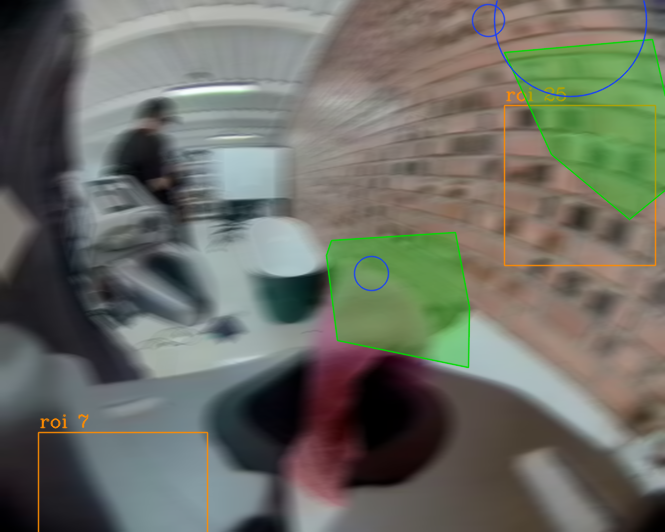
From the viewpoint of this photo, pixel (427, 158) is 0.49 metres away.
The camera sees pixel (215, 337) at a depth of 1.29 metres.
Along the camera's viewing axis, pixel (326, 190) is 1.35 metres out.
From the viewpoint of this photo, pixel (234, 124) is 3.71 metres away.
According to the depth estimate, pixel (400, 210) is 0.64 metres from the camera.
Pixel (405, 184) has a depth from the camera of 0.60 metres.
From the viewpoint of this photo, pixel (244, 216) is 3.52 metres away.
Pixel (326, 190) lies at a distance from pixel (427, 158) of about 0.96 metres.
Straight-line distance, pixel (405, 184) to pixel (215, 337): 1.64 metres.
